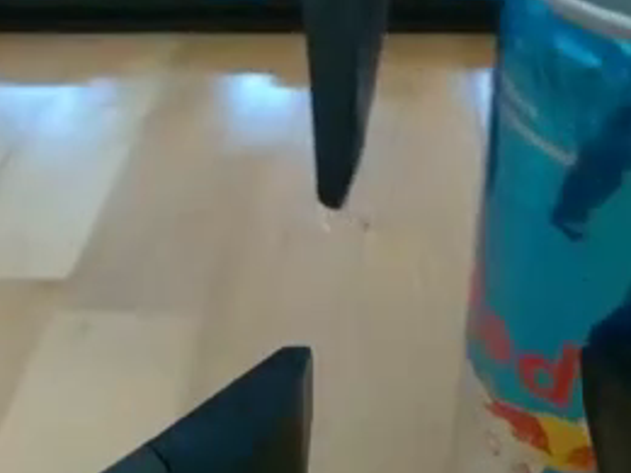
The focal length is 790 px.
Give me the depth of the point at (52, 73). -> It's 37.1 centimeters away.
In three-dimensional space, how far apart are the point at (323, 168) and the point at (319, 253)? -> Looks like 10.2 centimeters.
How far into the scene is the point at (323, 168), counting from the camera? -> I'd estimate 16.1 centimeters.
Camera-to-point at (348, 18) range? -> 15.6 centimeters.
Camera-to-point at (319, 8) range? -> Its depth is about 15.8 centimeters.
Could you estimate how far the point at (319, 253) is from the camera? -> Its depth is about 26.1 centimeters.
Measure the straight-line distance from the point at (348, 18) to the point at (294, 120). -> Straight line: 17.5 centimeters.
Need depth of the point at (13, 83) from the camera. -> It's 36.6 centimeters away.
